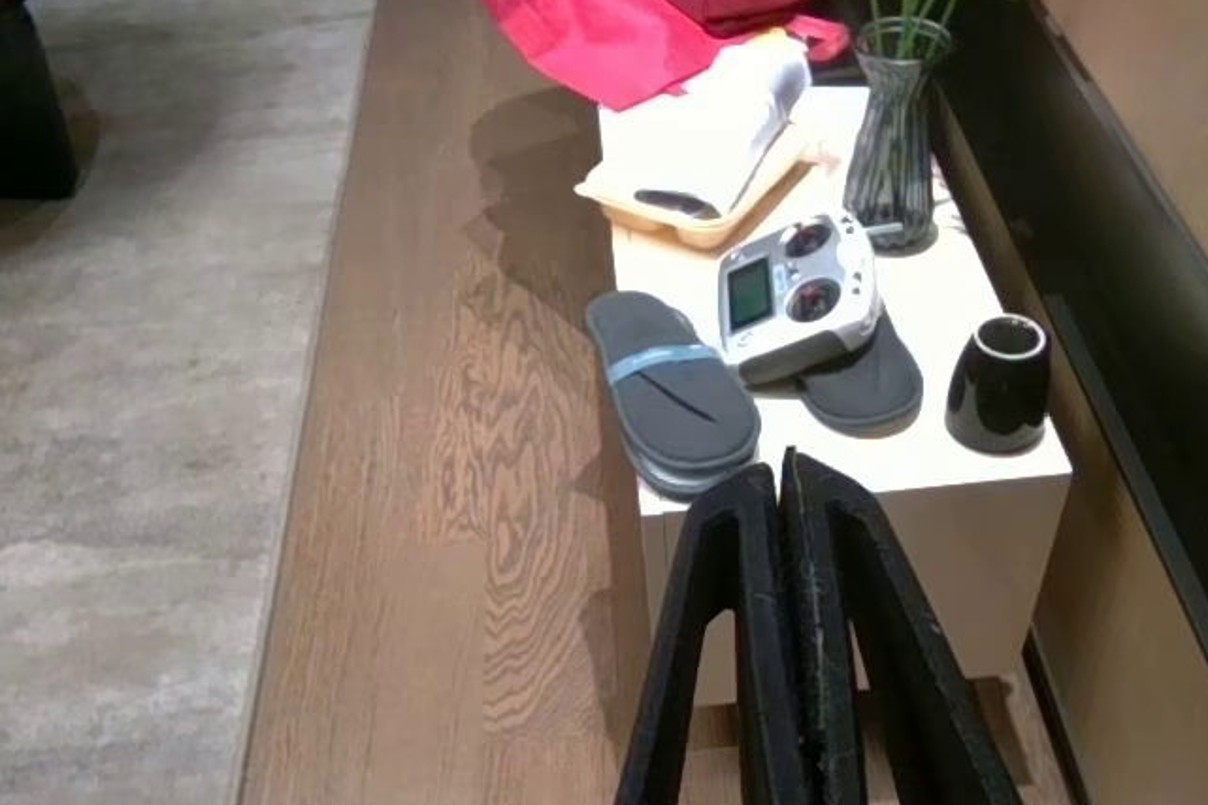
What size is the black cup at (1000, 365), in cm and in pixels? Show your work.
True size ≈ 12.2 cm
Opposite edges: (991, 453), (1006, 316)
Size in the image = sqrt((1006 - 991)^2 + (453 - 316)^2) = 138 px
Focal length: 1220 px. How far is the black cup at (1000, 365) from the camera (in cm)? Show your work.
Distance = focal length * true size / size in the image = 1220 * 12.2 / 138 = 107.9 cm
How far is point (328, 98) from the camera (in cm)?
238.6
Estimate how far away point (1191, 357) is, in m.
1.008
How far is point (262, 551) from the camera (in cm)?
157.4
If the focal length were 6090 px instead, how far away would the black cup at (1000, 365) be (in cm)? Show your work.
Distance = focal length * true size / size in the image = 6090 * 12.2 / 138 = 538.4 cm
